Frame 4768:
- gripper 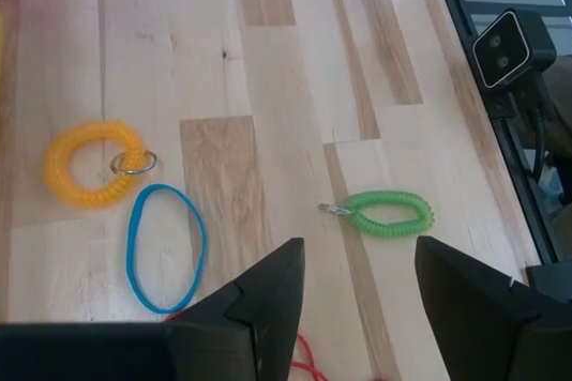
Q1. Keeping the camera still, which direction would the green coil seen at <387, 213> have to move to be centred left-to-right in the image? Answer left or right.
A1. left

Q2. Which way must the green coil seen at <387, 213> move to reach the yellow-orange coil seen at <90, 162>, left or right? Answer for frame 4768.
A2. left

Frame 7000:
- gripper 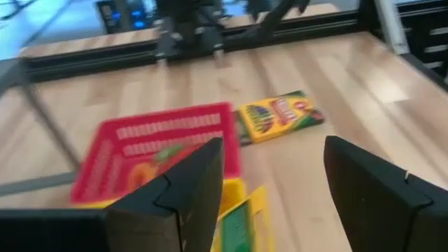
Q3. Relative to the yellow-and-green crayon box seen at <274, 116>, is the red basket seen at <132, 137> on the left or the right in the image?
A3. left

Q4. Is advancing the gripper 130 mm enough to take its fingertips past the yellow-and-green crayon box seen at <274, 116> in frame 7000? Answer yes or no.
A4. no

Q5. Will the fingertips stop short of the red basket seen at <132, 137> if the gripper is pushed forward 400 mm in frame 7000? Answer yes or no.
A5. no

